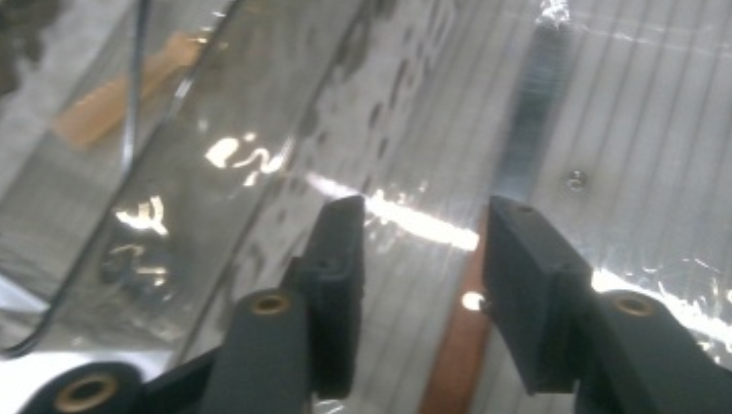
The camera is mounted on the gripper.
In terms of depth, which comes first from the camera: the spot at (492, 139) or the spot at (9, 127)? Tell me briefly.
Answer: The spot at (492, 139), it seems.
Is the point @ (531, 131) out past 10 cm from the camera? (Y/N)
Answer: Y
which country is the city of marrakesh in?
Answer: morocco
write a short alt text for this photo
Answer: a dark two-fingered gripper hovers over shiny clear plastic and a grey ridged surface.
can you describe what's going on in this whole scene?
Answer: a dark gripper with two fingers is reaching over a grey surface with parallel lines, which looks covered in shiny clear plastic. a long thing with a reddish-brown end and a grey end lies between the fingers, and a tan object sits off to the upper left. the picture is a bit blurry, with bright glare in several spots.
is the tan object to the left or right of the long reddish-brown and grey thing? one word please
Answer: left
